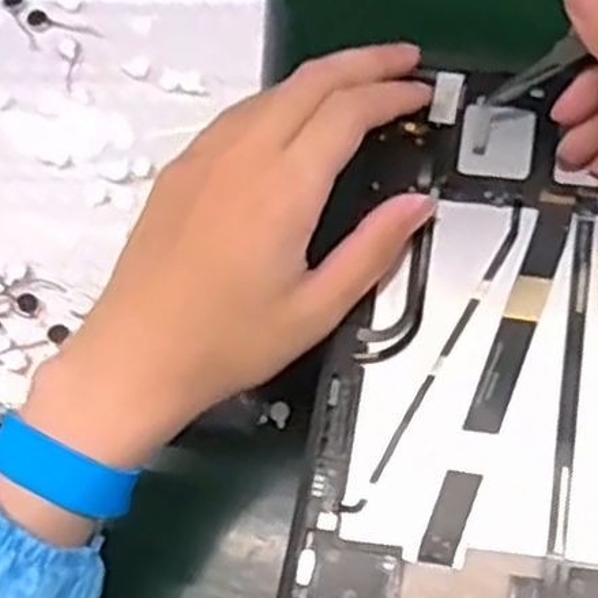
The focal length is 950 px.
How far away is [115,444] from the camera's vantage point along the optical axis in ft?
1.10

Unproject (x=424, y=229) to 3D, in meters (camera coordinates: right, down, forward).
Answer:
(0.049, -0.027, 0.373)

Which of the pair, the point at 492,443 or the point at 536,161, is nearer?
the point at 492,443

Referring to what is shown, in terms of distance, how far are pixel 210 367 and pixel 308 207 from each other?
0.215ft

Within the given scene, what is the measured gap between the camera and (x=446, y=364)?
35.1cm

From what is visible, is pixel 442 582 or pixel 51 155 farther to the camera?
pixel 51 155

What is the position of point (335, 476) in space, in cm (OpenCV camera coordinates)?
(1.3, 6.4, 34.0)

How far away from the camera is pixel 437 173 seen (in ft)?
1.24

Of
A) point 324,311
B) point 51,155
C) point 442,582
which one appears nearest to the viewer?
point 442,582

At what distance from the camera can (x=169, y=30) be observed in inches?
18.62

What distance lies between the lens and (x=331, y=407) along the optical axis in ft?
1.15

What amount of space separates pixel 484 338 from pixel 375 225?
0.06m

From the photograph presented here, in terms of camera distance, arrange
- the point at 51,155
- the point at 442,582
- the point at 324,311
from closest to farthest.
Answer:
the point at 442,582, the point at 324,311, the point at 51,155

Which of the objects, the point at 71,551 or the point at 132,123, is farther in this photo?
the point at 132,123

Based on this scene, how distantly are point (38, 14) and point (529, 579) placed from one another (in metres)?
0.34

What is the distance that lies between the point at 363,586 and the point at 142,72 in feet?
0.87

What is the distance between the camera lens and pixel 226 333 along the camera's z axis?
0.34m

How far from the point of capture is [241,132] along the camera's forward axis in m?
0.35

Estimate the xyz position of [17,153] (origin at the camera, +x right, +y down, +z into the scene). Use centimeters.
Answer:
(-12.5, -6.3, 45.8)

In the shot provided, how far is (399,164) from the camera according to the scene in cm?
38.5

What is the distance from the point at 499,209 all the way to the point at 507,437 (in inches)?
3.61

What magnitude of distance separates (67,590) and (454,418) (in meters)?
0.15

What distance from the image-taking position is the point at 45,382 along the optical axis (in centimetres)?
34.9
